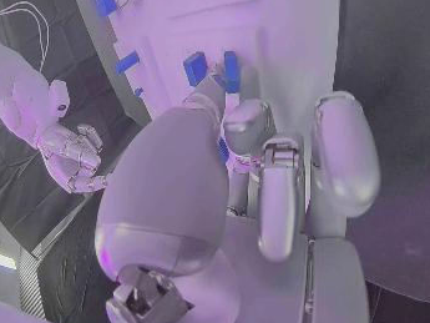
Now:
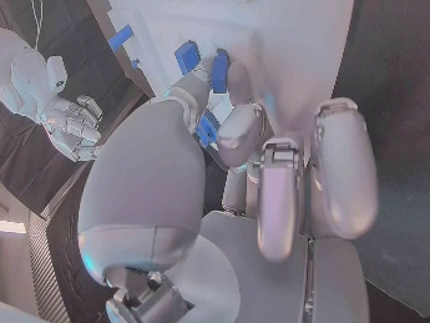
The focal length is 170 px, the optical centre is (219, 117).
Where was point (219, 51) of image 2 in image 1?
[227, 54]
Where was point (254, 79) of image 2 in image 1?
[261, 77]
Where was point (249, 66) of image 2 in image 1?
[257, 66]
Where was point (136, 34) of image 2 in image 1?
[142, 58]
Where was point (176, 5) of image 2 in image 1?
[184, 21]
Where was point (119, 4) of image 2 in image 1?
[125, 34]
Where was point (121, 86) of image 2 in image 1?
[120, 128]
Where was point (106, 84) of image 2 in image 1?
[105, 125]
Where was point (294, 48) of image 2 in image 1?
[296, 36]
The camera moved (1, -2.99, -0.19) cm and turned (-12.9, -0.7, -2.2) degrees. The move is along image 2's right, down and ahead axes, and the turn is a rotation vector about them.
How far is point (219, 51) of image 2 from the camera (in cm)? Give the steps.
Same point in image 1: (227, 54)
Lens distortion: too large to triangulate
Depth ≈ 12.4 cm
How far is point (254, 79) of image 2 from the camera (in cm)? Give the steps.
Same point in image 1: (261, 77)
Lens distortion: too large to triangulate
Depth ≈ 12.3 cm
